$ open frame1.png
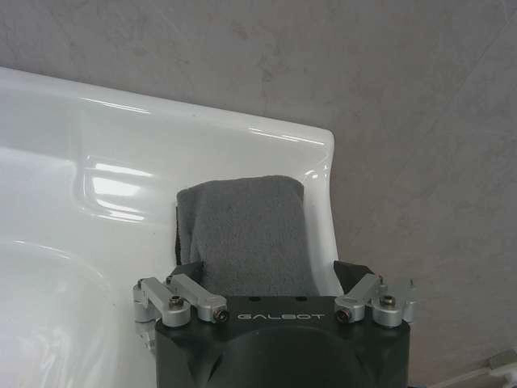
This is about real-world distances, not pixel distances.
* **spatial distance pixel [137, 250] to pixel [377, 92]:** 239 mm
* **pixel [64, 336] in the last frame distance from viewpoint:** 217 mm
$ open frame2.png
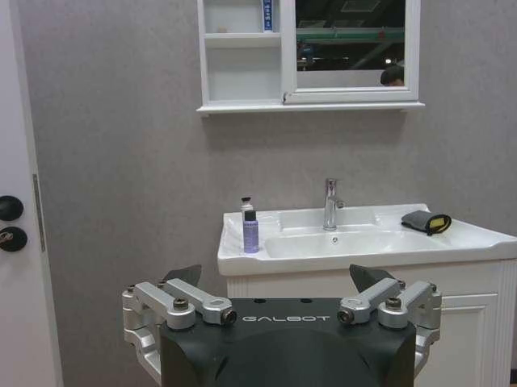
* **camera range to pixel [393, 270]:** 806 mm
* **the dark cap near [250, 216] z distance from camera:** 916 mm
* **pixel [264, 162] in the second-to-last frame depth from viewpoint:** 280 mm
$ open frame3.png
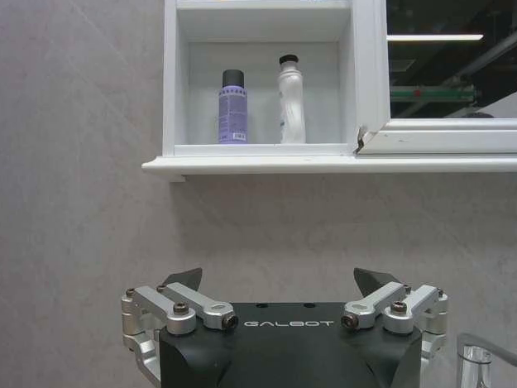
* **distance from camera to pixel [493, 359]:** 539 mm
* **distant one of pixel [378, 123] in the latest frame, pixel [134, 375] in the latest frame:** Pixel [134, 375] in the latest frame
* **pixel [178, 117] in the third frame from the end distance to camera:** 271 mm
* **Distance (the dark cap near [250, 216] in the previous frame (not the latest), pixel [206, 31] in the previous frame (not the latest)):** 716 mm
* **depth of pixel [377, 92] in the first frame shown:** 266 mm
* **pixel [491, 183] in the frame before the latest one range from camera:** 1290 mm
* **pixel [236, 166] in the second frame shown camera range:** 1220 mm
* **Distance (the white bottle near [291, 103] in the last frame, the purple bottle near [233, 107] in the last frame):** 90 mm
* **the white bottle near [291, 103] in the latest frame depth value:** 500 mm
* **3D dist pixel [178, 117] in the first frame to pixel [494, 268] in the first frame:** 480 mm
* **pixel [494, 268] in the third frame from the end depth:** 448 mm
